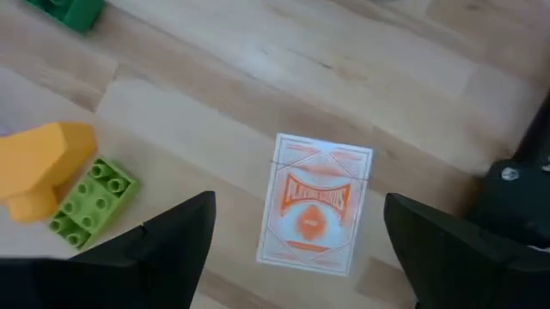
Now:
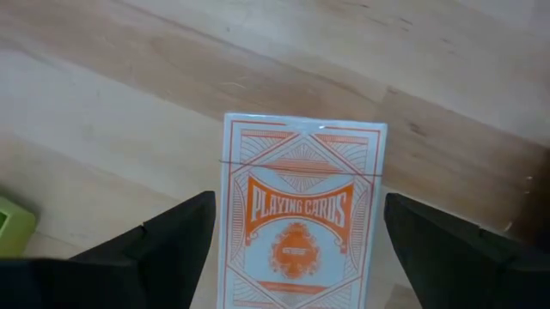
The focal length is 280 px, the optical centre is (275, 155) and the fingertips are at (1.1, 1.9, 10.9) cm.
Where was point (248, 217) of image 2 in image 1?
[284, 198]
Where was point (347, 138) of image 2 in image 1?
[349, 155]
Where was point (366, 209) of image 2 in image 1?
[357, 200]
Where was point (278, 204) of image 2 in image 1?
[303, 192]
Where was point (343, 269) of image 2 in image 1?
[339, 237]
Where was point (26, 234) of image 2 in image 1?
[130, 197]
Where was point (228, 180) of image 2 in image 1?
[274, 174]
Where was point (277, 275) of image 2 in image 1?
[298, 238]
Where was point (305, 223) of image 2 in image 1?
[319, 205]
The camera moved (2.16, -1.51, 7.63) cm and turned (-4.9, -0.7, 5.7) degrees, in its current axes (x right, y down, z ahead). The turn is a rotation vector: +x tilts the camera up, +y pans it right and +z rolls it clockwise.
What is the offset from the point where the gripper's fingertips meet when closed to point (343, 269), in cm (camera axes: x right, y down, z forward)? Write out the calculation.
Match in image 1: (339, 237)
Lens distortion: small
With the camera's turn undone = (339, 237) rotated by (4.9, 0.7, -5.7) degrees = (348, 205)
Parallax in y = 205 - 269 = -64 px
Pixels from centre = 205 - 155 = 50 px
Depth = (focal length * move down - pixels from centre * move ahead) / parallax = (280 * (-1.51) - 50 * 7.63) / (-64) = (-422.8 - 381.5) / (-64) = -804.3 / (-64) = 12.6 cm
Right of the camera = (x - centre x) * depth / focal length = (343 - 275) * 12.6 / 280 = 3.1 cm
Down from the camera = (y - centre y) * depth / focal length = (269 - 155) * 12.6 / 280 = 5.1 cm
From the fingertips = (right, down, depth) - fingertips = (3.1, 5.1, 12.6) - (1.1, 1.9, 10.9) = (2.0, 3.2, 1.7) cm
Between the fingers? no
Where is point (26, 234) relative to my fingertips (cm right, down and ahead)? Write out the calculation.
Match in image 1: (130, 197)
Lens distortion: small
With the camera's turn undone = (130, 197) rotated by (4.9, 0.7, -5.7) degrees = (140, 186)
Parallax in x = 140 - 26 = 114 px
Pixels from centre = 140 - 275 = -135 px
Depth = (focal length * move right - pixels from centre * move ahead) / parallax = (280 * 2.16 - (-135) * 7.63) / 114 = (604.8 - (-1030.05)) / 114 = 1634.85 / 114 = 14.3 cm
Right of the camera ≈ -12.9 cm
Down from the camera ≈ 4.1 cm
From the fingertips = (right, down, depth) - fingertips = (-12.9, 4.1, 14.3) - (1.1, 1.9, 10.9) = (-14.0, 2.2, 3.4) cm
Between the fingers? no
